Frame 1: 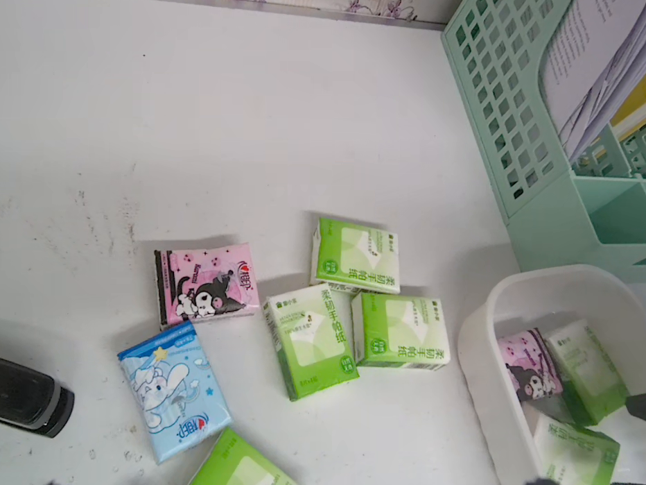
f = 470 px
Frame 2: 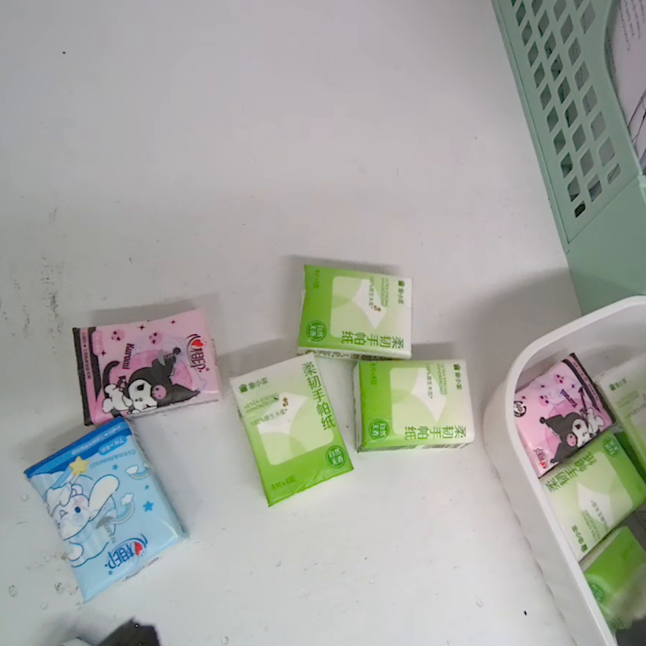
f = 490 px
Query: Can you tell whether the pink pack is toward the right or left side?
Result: Left
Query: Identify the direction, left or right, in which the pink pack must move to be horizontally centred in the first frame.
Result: Right
